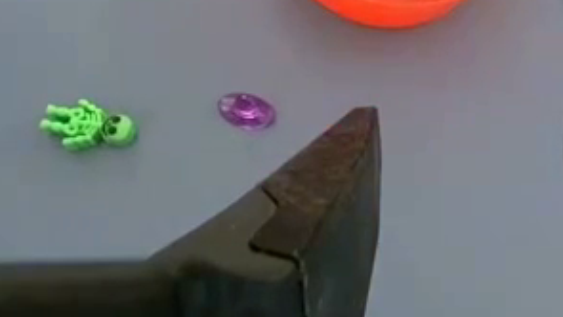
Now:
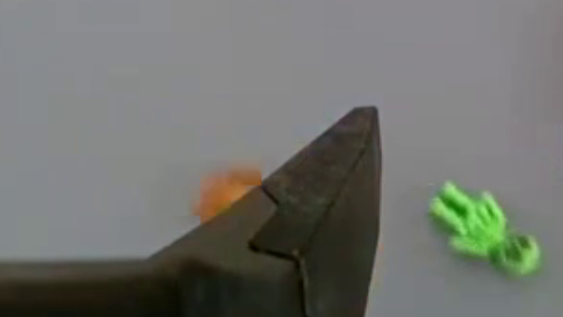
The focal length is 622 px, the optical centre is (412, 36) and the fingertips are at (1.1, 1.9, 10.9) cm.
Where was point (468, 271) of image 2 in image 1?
[85, 157]
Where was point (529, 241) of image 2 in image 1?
[120, 116]
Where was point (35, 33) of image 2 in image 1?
out of view
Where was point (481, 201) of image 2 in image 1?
[78, 106]
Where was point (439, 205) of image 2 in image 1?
[47, 122]
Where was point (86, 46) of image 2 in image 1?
out of view
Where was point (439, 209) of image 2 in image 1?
[47, 124]
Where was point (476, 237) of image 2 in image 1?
[81, 131]
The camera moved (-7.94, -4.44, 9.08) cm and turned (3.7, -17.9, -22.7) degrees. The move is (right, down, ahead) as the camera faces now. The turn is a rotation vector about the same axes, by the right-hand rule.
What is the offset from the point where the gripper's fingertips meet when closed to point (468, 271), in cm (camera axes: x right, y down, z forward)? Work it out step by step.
Same point in image 1: (85, 157)
Lens distortion: small
Corrected for the turn = (85, 157) rotated by (-3.7, 17.9, 22.7) degrees = (273, 96)
Parallax in x = 273 − 468 = -195 px
Pixels from centre = 273 − 412 = -139 px
Depth = (focal length × move right − pixels from centre × move ahead) / parallax = (622 × (-7.94) − (-139) × 9.08) / (-195) = (-4938.68 − (-1262.12)) / (-195) = -3676.56 / (-195) = 18.9 cm
Right of the camera = (x − centre x) × depth / focal length = (468 − 412) × 18.9 / 622 = 1.7 cm
Down from the camera = (y − centre y) × depth / focal length = (271 − 36) × 18.9 / 622 = 7.1 cm
From the fingertips = (right, down, depth) − fingertips = (1.7, 7.1, 18.9) − (1.1, 1.9, 10.9) = (0.6, 5.2, 8.0) cm
Between the fingers? no
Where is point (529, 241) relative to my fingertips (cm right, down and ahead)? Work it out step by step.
Same point in image 1: (120, 116)
Lens distortion: small
Corrected for the turn = (120, 116) rotated by (-3.7, 17.9, 22.7) degrees = (313, 74)
Parallax in x = 313 − 529 = -216 px
Pixels from centre = 313 − 412 = -99 px
Depth = (focal length × move right − pixels from centre × move ahead) / parallax = (622 × (-7.94) − (-99) × 9.08) / (-216) = (-4938.68 − (-898.92)) / (-216) = -4039.76 / (-216) = 18.7 cm
Right of the camera = (x − centre x) × depth / focal length = (529 − 412) × 18.7 / 622 = 3.5 cm
Down from the camera = (y − centre y) × depth / focal length = (241 − 36) × 18.7 / 622 = 6.2 cm
From the fingertips = (right, down, depth) − fingertips = (3.5, 6.2, 18.7) − (1.1, 1.9, 10.9) = (2.4, 4.3, 7.8) cm
Between the fingers? no
